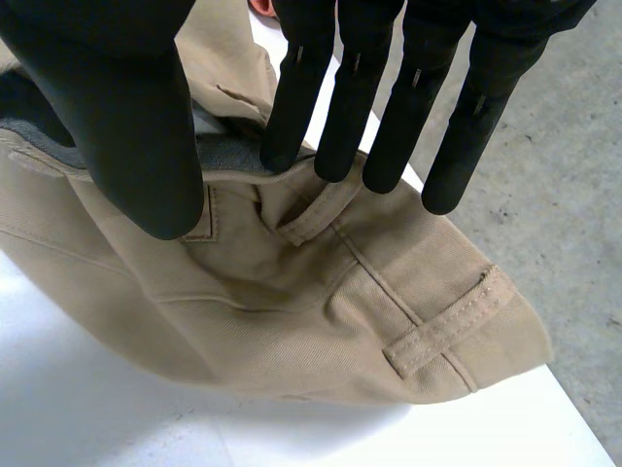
depth to the point at 535,296 (cm): 56.9
